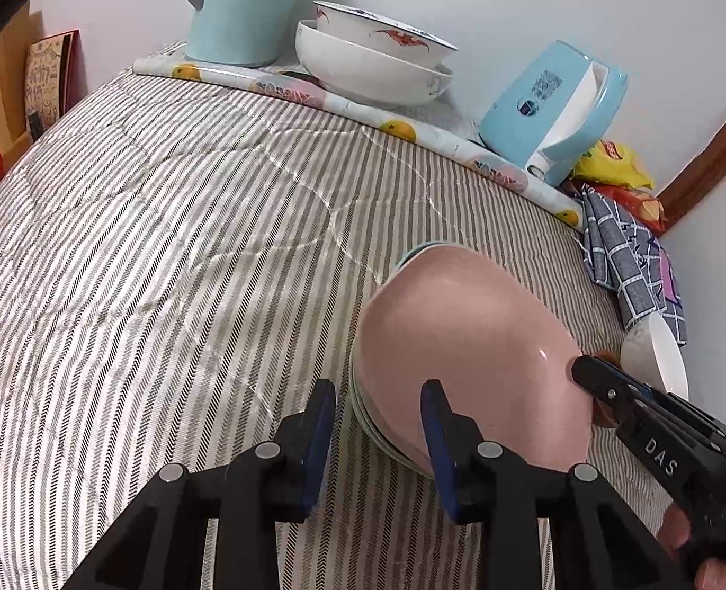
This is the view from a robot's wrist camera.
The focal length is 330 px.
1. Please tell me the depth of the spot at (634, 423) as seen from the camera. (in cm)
roughly 8.9 cm
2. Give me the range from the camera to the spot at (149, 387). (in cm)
roughly 13.2 cm
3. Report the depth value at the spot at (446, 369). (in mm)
roughly 168 mm
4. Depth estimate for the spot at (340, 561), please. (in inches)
roughly 4.7 in
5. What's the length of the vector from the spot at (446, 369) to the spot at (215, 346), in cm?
roughly 12.3 cm
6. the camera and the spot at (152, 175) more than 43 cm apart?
no
